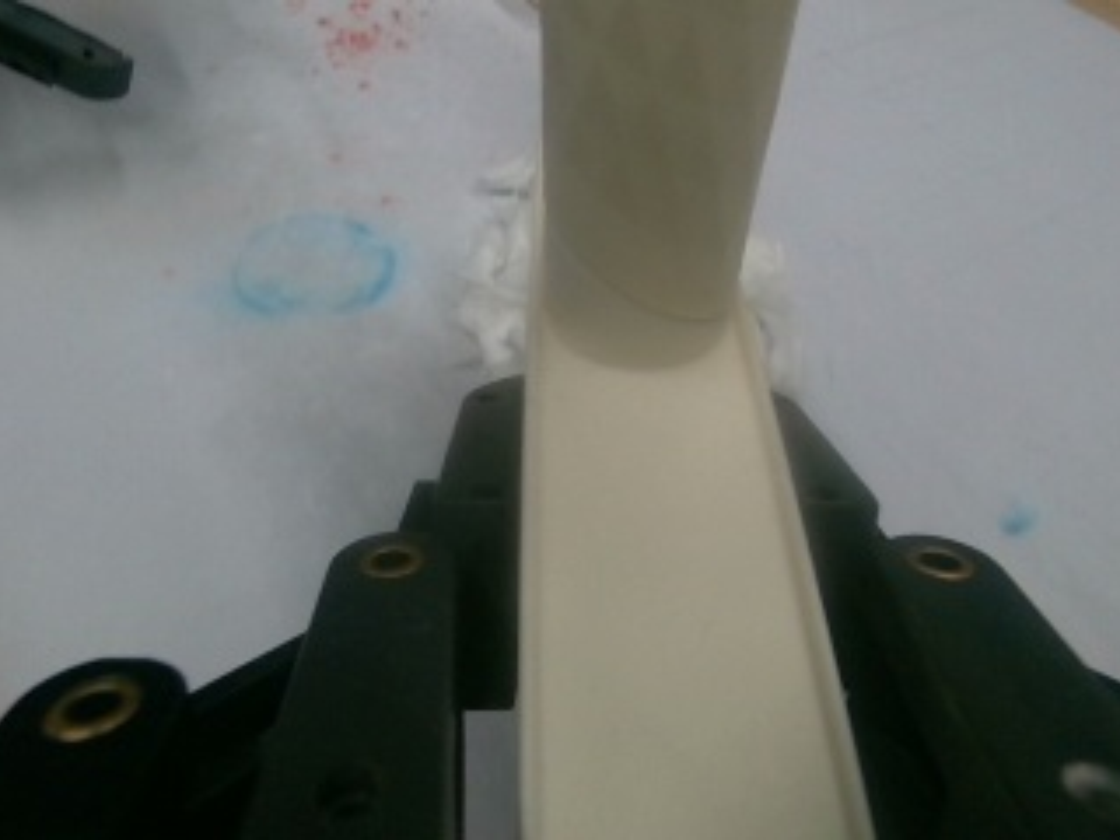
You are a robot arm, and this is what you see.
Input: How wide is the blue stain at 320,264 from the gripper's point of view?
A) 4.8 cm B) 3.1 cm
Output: A
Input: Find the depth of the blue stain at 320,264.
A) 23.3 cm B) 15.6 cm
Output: A
